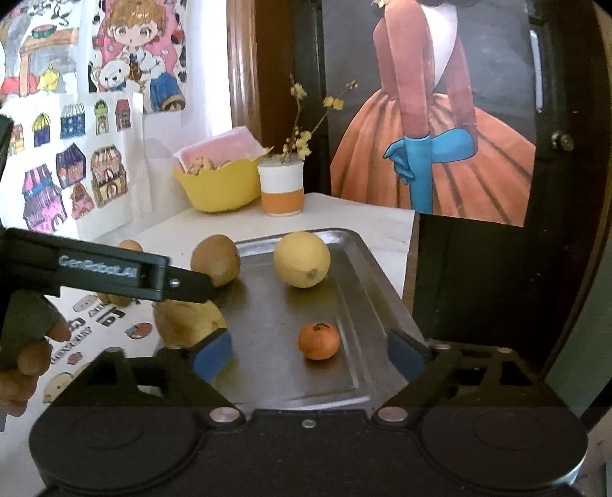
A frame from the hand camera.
Give me the depth of the tangerine seen at column 318, row 341.
A) 0.093 m
B) 0.195 m
C) 0.283 m
D) 0.135 m
B
Give me the depth of the lemon seen at column 301, row 259.
A) 0.266 m
B) 0.148 m
A
Let me check the distance from the lemon seen at column 301, row 259 to the tangerine seen at column 318, row 341.
A) 0.310 m
B) 0.093 m
C) 0.170 m
B
Identify whichever of the tray seen at column 356, row 268 and the point at column 349, row 49 lies farther from the camera.
A) the tray seen at column 356, row 268
B) the point at column 349, row 49
B
Along the viewing direction, how far away is the point at column 432, row 280?
A) 1.672 m
B) 0.857 m
B
Camera distance of the point at column 350, row 259?
A) 0.543 m
B) 0.334 m
C) 0.885 m
D) 0.205 m
B
